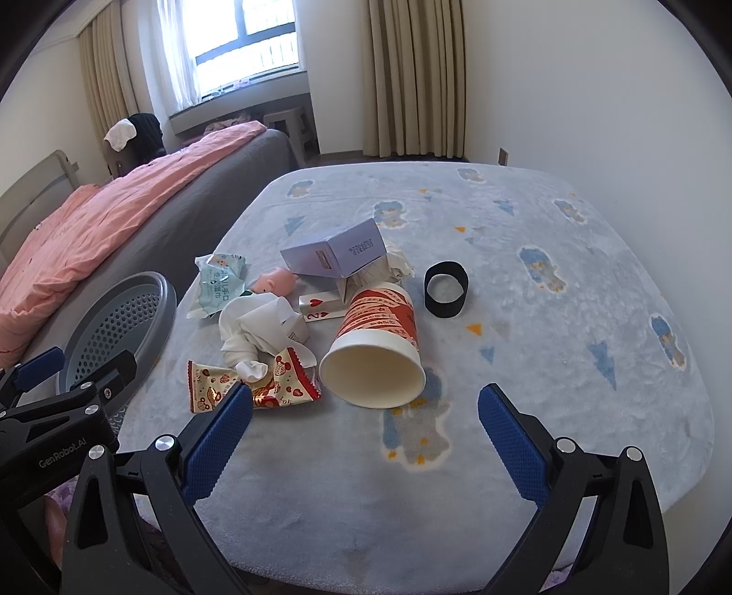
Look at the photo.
In this photo, does the purple box at (334, 251) lie less than 0.1 m from the point the shot was taken from?
a. Yes b. No
Answer: b. No
The blue wet-wipe packet at (220, 283) — depth?
a. 0.290 m b. 0.185 m
Answer: a. 0.290 m
Is the distance from the camera to the pink pig toy at (275, 281) smaller than the distance from the camera to pixel (399, 100)?
a. No b. Yes
Answer: b. Yes
Give the depth of the playing card at (320, 309) relative to the camera.
a. 0.277 m b. 0.605 m c. 0.058 m d. 0.127 m
Answer: a. 0.277 m
Distance between the playing card at (320, 309) and the blue wet-wipe packet at (220, 283) please
a. 0.065 m b. 0.126 m c. 0.246 m
Answer: b. 0.126 m
Determine whether pixel (418, 115) is positioned farther from the camera than the pale blue rug at (549, 366).
a. Yes b. No
Answer: a. Yes
From the camera's point of view, which is nearer: the tipped red-and-white paper cup at (380, 348) or pixel (294, 280)?
a. pixel (294, 280) b. the tipped red-and-white paper cup at (380, 348)
Answer: b. the tipped red-and-white paper cup at (380, 348)
closer to camera: pixel (328, 274) or pixel (309, 231)?
a. pixel (309, 231) b. pixel (328, 274)
Answer: b. pixel (328, 274)
